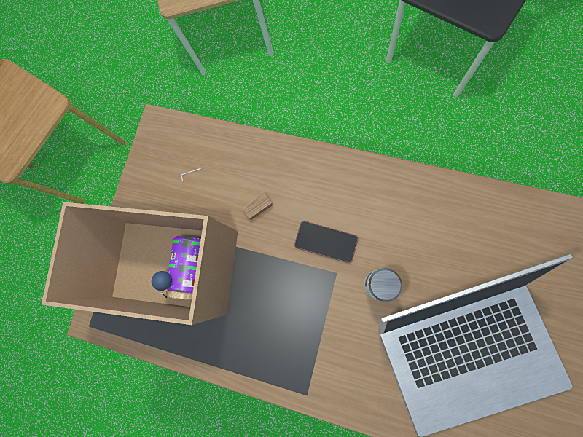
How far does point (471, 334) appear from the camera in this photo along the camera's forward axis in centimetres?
80.6

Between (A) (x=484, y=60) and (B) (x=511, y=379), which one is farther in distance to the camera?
(A) (x=484, y=60)

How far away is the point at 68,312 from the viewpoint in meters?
1.890

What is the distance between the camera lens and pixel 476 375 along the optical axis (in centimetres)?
79.2

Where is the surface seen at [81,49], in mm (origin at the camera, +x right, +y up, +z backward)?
(-1208, 974, -2147)

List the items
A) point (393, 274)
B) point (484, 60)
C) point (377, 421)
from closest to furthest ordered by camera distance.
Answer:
point (393, 274) → point (377, 421) → point (484, 60)

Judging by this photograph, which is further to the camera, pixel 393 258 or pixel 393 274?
pixel 393 258

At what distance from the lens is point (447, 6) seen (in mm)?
1439

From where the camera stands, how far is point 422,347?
0.813m

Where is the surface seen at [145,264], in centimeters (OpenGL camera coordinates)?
(-36.2, -11.3, -92.7)

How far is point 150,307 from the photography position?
31.23 inches

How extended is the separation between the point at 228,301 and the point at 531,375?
67.3 cm

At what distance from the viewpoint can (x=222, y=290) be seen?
835mm

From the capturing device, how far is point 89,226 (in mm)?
813

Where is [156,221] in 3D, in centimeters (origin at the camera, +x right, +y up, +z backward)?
(-29.8, -0.6, -82.5)

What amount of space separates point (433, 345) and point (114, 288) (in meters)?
0.763

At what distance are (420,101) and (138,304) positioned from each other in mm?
1622

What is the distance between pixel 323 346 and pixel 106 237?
1.850ft

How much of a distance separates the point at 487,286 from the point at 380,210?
31.2cm

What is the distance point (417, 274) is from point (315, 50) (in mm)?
1524

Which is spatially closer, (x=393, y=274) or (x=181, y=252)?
(x=393, y=274)

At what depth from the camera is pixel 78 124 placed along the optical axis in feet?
6.780

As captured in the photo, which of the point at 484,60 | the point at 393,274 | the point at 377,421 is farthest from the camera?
the point at 484,60
